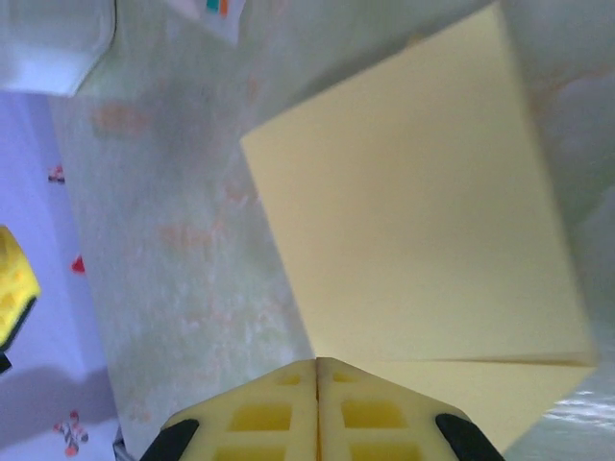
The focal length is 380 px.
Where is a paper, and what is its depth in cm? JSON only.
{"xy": [402, 182], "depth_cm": 12.0}
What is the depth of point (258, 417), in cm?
7.3
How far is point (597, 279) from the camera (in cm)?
9.9
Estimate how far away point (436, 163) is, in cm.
11.3
